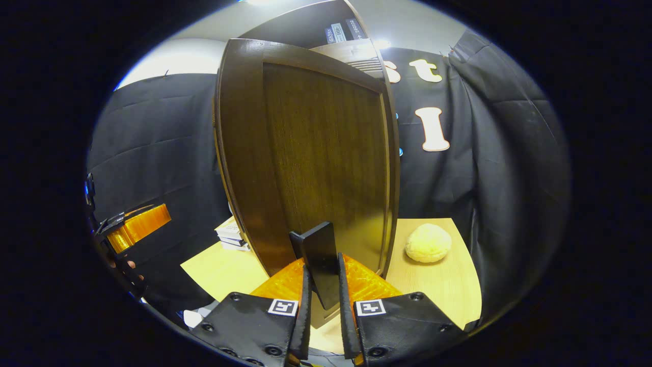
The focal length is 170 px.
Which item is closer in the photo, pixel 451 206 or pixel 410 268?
pixel 410 268

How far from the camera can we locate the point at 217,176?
3.824 feet

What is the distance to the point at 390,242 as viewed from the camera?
353mm

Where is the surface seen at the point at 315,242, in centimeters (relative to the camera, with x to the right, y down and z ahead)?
(-0.8, 4.5, 11.3)

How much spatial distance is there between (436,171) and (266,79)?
3.477ft

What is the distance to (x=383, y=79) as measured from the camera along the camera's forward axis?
0.237m

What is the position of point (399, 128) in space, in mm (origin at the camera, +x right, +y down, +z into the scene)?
(439, -407, 863)

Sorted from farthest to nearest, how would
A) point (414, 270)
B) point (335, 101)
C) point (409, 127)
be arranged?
point (409, 127) > point (414, 270) > point (335, 101)

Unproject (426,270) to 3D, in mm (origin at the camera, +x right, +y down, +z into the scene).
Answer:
(349, 332, 426)

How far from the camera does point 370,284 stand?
85mm

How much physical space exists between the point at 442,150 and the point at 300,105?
1026 millimetres

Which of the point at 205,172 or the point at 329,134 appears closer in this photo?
the point at 329,134

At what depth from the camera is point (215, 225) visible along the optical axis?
112.0 cm

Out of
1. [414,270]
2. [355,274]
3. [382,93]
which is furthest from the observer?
[414,270]

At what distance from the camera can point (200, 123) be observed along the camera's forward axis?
3.180 feet

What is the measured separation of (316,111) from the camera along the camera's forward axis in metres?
0.138

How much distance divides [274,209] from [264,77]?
0.118 metres

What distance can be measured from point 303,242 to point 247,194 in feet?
0.174

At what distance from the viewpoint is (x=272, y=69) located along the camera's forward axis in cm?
9.5

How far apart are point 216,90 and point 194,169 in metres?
1.334

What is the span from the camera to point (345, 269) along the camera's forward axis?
108 mm

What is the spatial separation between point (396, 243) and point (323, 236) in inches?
25.27

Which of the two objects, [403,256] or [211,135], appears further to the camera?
[211,135]
